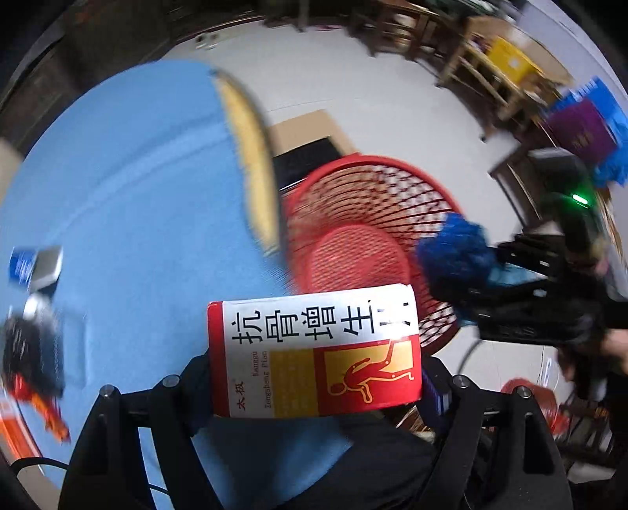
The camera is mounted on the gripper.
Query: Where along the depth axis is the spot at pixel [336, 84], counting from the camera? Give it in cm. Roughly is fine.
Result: Maybe 103 centimetres.
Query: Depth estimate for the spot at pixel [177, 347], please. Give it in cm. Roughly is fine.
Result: Roughly 18 centimetres from the viewpoint.
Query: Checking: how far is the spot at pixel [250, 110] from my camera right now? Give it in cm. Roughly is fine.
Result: The spot at pixel [250, 110] sits about 23 centimetres away.
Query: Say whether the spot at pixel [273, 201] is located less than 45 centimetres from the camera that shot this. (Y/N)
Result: Y
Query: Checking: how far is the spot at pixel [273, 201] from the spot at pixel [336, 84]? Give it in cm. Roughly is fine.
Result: Around 127 centimetres.
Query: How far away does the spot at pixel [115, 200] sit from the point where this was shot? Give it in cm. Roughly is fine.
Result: Depth: 20 centimetres.
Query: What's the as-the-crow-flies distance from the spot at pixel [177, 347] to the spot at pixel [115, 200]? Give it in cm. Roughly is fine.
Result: About 19 centimetres, straight-line.
